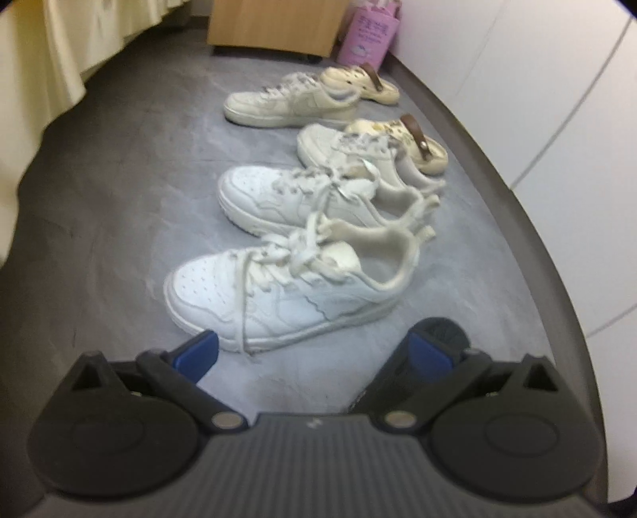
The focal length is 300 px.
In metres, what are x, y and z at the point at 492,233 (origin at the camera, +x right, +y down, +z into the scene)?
(0.381, -0.071, 0.587)

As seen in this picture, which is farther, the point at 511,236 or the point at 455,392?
the point at 511,236

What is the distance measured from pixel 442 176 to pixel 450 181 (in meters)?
0.021

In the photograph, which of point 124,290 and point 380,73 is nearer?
point 124,290

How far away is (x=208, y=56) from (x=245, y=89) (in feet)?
0.865

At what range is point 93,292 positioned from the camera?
0.941 ft

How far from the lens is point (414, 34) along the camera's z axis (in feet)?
2.593

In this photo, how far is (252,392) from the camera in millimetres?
288

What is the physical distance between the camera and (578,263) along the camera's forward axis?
39.7 centimetres

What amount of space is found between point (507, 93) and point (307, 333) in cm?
67.6

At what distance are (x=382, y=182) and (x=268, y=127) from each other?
0.291 meters

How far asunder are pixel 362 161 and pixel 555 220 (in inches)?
16.14

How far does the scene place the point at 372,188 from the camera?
1.149ft

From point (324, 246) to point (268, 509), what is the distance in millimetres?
270

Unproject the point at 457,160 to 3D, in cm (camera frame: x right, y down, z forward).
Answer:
(36.9, -28.5, 72.2)

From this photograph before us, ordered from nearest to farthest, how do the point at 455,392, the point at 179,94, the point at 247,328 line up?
the point at 455,392 → the point at 247,328 → the point at 179,94

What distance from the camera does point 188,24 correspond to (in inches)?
32.62

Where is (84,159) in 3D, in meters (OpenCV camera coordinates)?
(-0.423, -0.189, 0.379)

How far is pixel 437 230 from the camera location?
52.3 centimetres

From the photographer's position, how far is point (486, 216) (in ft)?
2.020

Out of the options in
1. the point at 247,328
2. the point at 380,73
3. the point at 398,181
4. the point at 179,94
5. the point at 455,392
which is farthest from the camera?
the point at 380,73

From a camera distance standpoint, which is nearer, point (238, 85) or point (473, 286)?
point (473, 286)

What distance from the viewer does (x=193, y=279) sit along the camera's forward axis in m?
0.274
